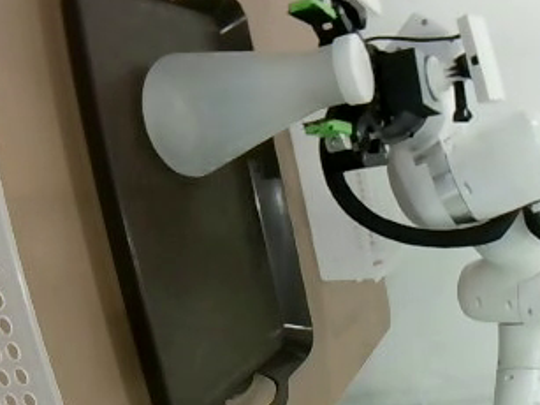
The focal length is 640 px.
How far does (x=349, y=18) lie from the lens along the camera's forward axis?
49.9 centimetres

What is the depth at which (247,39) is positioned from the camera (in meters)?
0.67

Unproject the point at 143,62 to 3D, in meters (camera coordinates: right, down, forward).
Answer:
(-0.105, -0.117, 0.514)

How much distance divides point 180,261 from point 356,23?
24.1 centimetres

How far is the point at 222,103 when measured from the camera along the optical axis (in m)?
0.47

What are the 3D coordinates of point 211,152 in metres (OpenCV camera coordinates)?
(-0.046, -0.040, 0.501)

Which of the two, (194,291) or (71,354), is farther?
(194,291)

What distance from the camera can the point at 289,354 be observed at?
644 millimetres

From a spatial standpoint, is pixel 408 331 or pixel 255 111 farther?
pixel 408 331

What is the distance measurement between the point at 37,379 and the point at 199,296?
27.0 centimetres

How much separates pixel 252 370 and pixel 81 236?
242 millimetres

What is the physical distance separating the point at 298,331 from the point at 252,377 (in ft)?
0.33

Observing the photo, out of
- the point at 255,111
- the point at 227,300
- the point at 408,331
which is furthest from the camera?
the point at 408,331

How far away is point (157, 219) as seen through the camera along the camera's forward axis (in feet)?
1.61

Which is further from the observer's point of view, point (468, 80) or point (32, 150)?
point (468, 80)

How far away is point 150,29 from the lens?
1.749 feet

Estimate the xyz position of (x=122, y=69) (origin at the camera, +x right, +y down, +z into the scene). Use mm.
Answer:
(-115, -105, 484)

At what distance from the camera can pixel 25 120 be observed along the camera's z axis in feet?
1.26

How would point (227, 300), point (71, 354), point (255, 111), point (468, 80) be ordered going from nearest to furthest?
1. point (71, 354)
2. point (255, 111)
3. point (468, 80)
4. point (227, 300)

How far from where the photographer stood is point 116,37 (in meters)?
0.48

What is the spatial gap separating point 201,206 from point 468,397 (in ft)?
4.90

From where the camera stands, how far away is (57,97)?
416 millimetres

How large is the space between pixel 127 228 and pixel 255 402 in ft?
0.79
